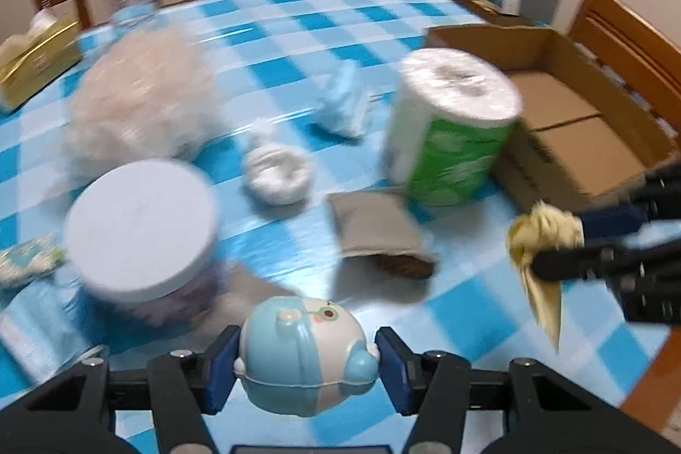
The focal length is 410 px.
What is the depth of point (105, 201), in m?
0.233
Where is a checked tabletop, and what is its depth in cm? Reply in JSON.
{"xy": [261, 14], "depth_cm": 54.2}
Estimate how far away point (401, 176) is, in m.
0.334
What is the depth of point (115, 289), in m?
0.201
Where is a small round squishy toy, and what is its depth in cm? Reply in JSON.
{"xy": [305, 355], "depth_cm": 12.4}
